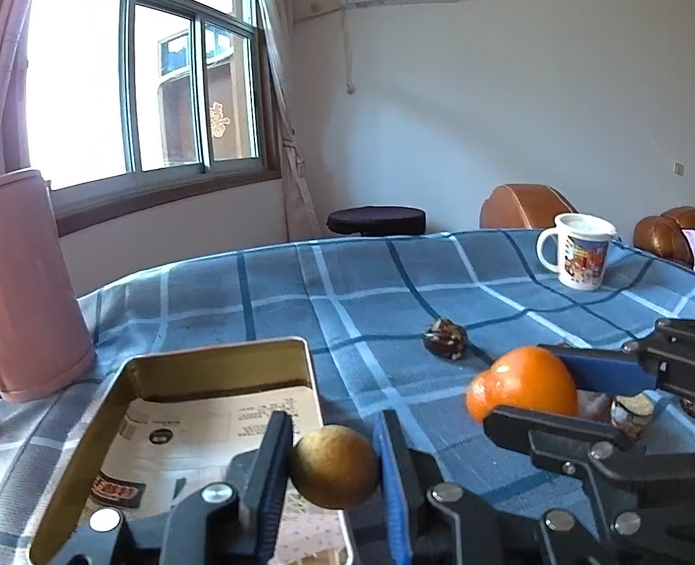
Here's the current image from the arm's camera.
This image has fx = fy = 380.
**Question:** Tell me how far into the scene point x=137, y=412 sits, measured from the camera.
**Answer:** Around 9.9 inches.

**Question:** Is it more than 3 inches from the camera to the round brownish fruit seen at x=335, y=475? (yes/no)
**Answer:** yes

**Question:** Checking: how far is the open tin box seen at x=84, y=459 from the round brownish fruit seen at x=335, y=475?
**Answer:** approx 7.0 inches

